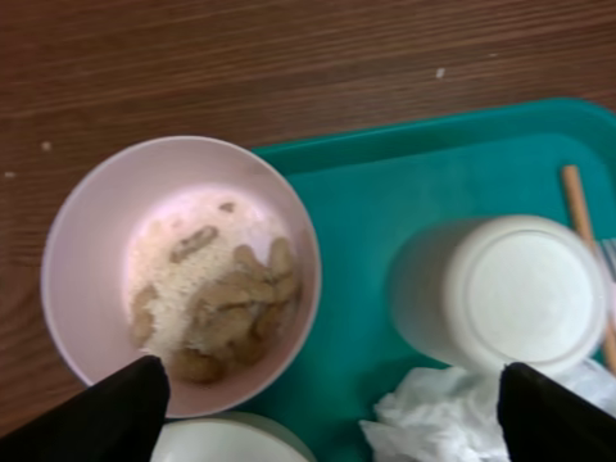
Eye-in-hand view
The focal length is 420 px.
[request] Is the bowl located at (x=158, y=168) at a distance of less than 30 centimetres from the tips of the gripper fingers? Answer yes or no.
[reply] yes
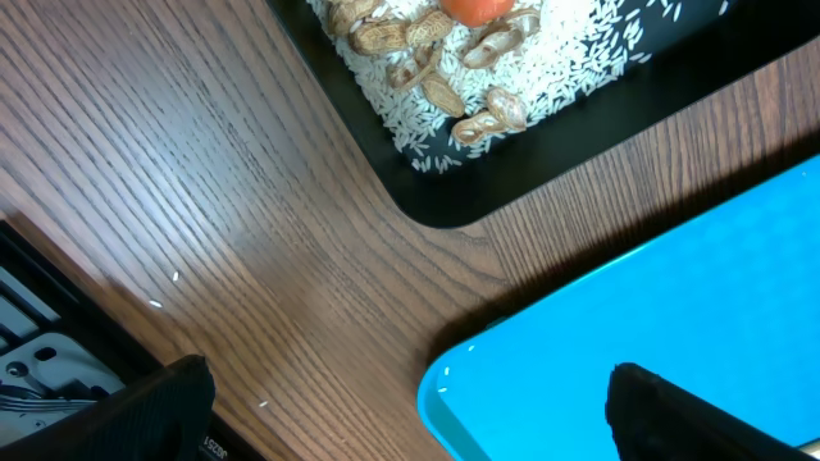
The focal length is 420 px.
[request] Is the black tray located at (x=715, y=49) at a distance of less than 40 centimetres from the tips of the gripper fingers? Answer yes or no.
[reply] yes
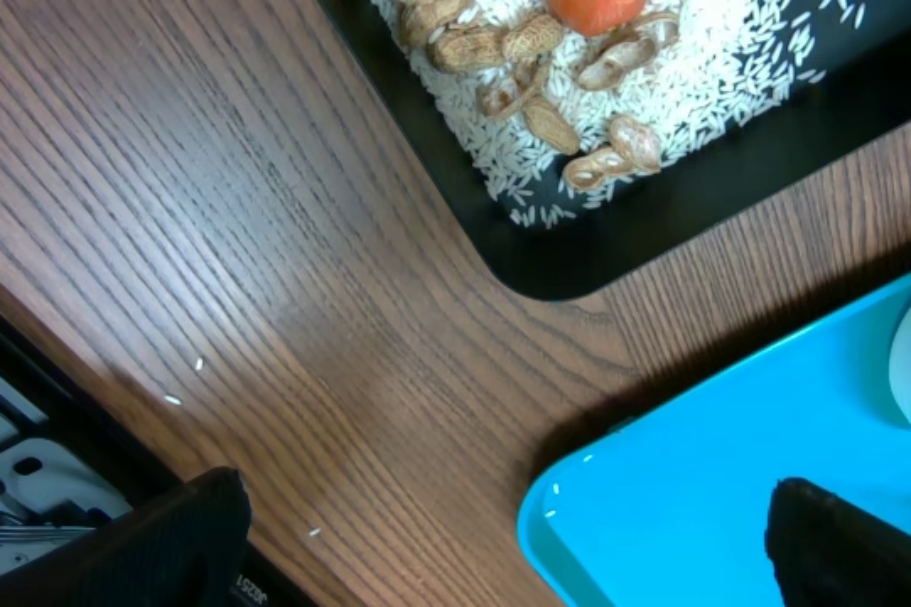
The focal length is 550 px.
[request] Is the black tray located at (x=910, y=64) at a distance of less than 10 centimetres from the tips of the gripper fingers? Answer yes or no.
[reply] no
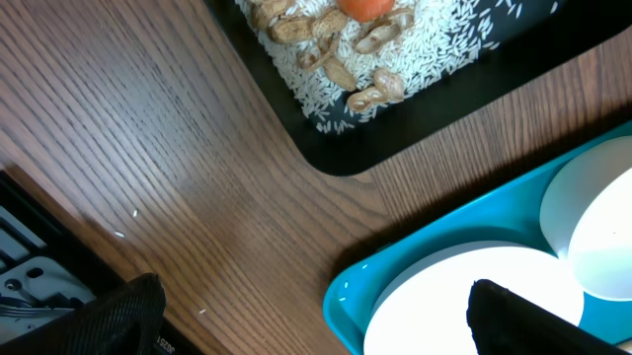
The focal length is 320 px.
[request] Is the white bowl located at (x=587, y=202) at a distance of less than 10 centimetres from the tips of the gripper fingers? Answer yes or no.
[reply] no
